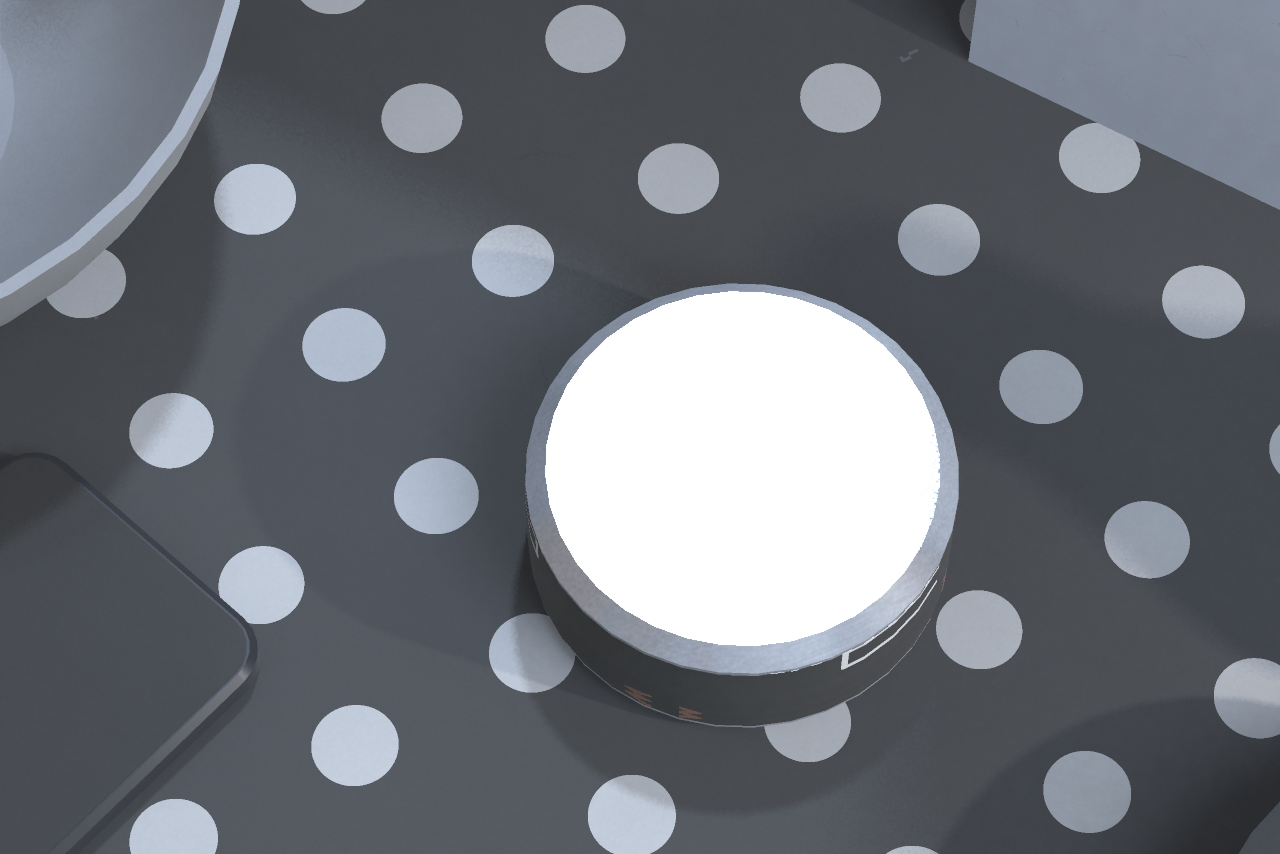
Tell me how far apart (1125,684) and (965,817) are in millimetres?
43

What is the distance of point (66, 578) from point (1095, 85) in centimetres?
23.8

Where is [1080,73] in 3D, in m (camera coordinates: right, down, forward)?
(0.093, -0.074, 0.855)

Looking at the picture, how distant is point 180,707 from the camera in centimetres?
79.7

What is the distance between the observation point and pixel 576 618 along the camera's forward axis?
2.590ft

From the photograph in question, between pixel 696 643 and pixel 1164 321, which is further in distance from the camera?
pixel 1164 321

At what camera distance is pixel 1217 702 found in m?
0.807

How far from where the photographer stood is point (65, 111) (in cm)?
86.0

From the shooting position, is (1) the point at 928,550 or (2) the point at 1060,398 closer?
(1) the point at 928,550

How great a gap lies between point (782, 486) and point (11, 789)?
0.161 m

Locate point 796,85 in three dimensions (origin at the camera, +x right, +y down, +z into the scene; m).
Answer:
(0.034, -0.073, 0.871)

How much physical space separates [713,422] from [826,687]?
0.056m

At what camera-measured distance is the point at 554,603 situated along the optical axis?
0.799 m

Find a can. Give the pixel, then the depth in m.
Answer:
(740, 504), 0.788 m

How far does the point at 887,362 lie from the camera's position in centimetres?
80.2

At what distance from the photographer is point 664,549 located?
78.3 cm

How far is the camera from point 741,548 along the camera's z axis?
2.570 feet
